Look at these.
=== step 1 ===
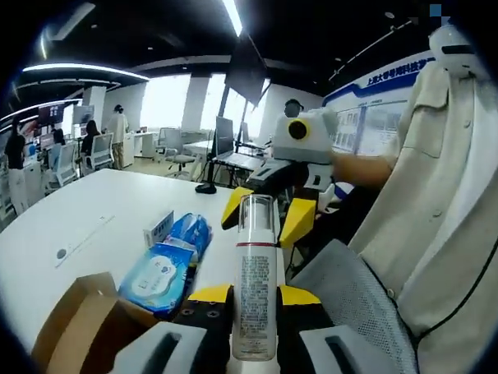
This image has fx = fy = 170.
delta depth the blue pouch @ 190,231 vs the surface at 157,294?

0.168m

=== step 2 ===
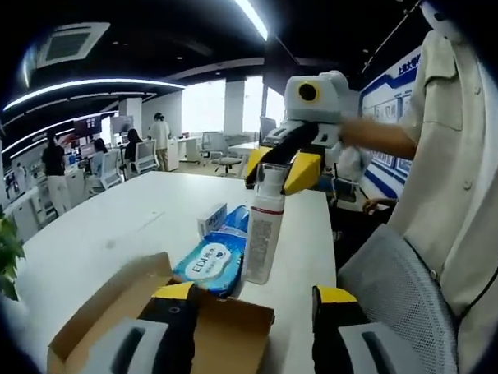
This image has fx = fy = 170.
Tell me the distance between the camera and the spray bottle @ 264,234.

0.148m

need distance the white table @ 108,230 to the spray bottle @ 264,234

0.588m

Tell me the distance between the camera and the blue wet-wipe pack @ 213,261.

0.311m

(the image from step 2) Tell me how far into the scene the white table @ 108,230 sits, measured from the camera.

0.438m

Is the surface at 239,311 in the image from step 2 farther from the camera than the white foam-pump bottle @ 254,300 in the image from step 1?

yes

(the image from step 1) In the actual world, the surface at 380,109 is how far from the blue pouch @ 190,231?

2.338m

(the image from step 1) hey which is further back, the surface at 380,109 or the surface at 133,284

the surface at 380,109

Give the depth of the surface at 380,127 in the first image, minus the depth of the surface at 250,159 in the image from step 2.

1.385m

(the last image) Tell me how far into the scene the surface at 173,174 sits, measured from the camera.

1.036m

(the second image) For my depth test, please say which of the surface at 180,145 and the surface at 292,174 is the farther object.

the surface at 180,145

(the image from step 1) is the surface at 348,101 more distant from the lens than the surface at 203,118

no

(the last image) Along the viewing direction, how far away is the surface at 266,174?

0.147m

